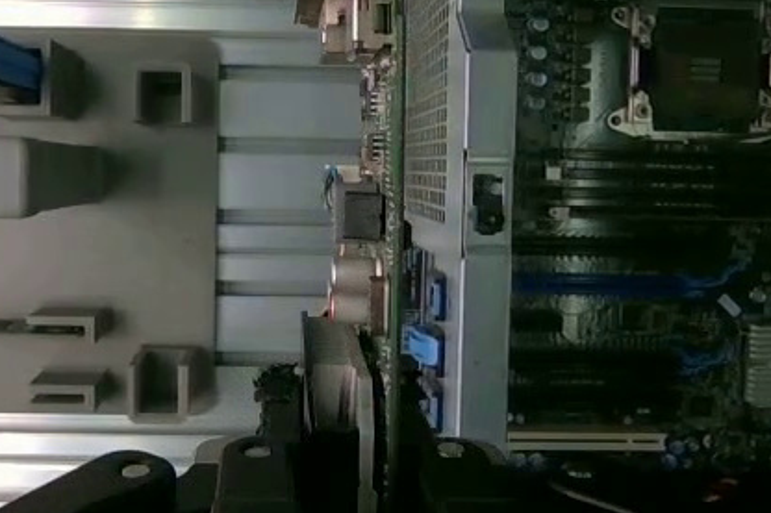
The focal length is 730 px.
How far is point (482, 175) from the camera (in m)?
0.24
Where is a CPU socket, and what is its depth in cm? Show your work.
Pixel: (705, 60)
Edge pixels: (699, 0), (699, 137)
Size in pixels = 137 - 0 = 137 px
True size ≈ 7.3 cm
Distance = focal length * true size / size in pixels = 730 * 7.3 / 137 = 38.9 cm
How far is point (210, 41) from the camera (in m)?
0.40
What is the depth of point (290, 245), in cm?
40.5
